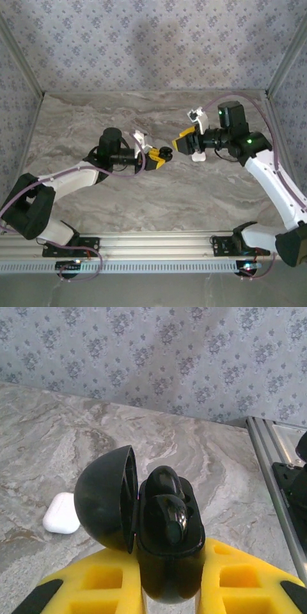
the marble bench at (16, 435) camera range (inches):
18.3
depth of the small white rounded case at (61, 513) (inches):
12.5
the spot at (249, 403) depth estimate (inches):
25.8
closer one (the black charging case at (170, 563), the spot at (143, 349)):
black charging case at (170, 563)
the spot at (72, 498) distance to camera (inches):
13.4
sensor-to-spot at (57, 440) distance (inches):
18.5
